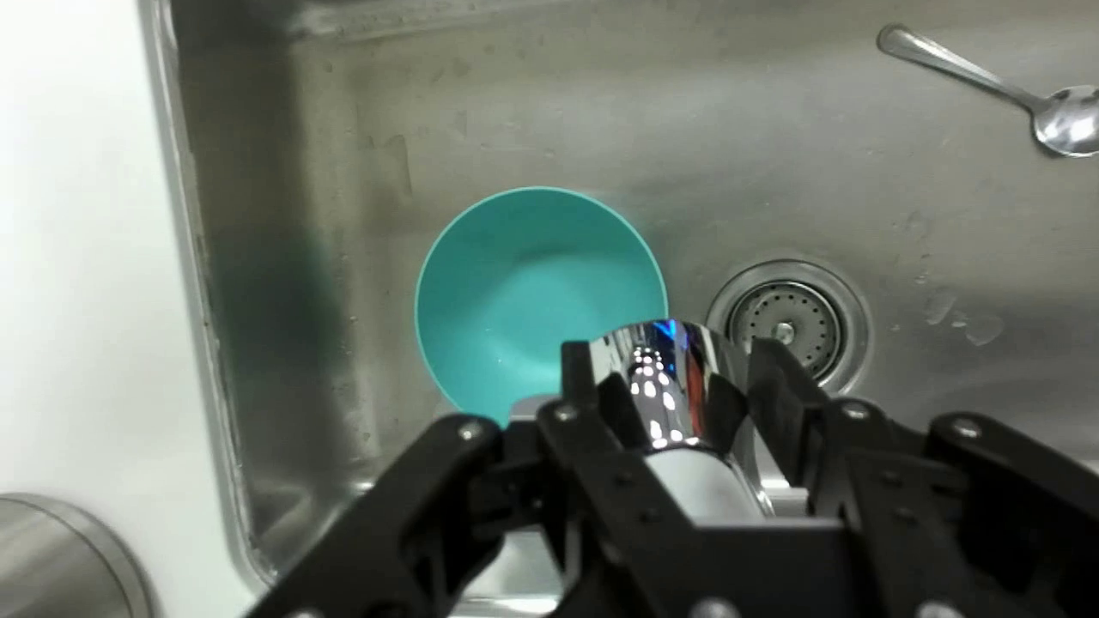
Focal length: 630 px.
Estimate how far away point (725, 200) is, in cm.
45.2
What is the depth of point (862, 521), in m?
0.09
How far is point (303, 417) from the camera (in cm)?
46.2
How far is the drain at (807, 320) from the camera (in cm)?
44.3
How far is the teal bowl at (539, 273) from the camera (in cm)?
42.6
